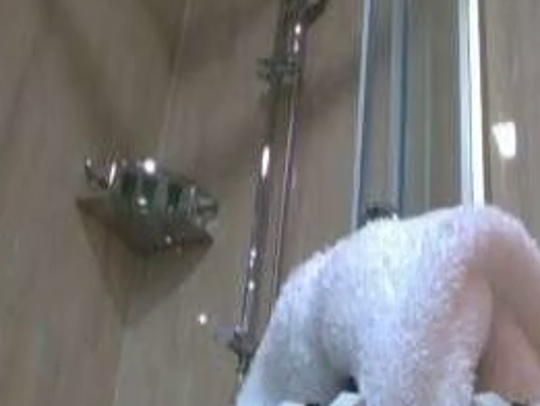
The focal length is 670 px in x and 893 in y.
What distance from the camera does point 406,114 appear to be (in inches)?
40.52

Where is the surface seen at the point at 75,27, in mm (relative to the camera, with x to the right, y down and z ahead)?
(-454, -317, 1693)

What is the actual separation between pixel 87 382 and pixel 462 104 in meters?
0.94

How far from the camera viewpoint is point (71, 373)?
61.24 inches

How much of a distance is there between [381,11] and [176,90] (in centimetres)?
99.9

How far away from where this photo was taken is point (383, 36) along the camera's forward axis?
1.03 metres

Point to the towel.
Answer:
(408, 334)

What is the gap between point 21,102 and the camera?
1.54 meters

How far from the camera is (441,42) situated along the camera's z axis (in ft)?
4.26

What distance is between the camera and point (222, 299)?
1.60 metres

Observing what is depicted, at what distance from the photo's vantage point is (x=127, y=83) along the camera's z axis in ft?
5.98

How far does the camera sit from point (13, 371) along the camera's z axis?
1440mm

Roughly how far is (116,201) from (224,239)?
253mm

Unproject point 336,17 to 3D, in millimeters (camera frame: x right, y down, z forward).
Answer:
(177, -364, 1747)

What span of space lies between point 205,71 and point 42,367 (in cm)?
73.1
